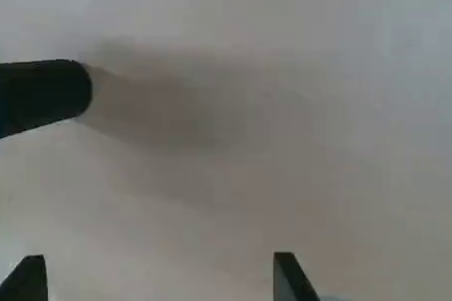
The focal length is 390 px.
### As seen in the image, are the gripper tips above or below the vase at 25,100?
The gripper tips appear below the vase at 25,100 in the image.

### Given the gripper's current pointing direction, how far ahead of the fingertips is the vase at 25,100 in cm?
Only counting the approach direction, the vase at 25,100 is forward of the fingertip plane by 30.8 centimetres.

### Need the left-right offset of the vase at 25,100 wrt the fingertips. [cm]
Lining my fingers up with the vase at 25,100 takes a sideways move of 18.2 centimetres to the left.

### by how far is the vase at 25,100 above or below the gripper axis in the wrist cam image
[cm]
In end-effector coordinates, the vertical delta from the gripper's pointing axis to the vase at 25,100 is 4.3 centimetres up.

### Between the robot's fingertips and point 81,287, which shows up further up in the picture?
In the picture, the robot's fingertips appear further up.

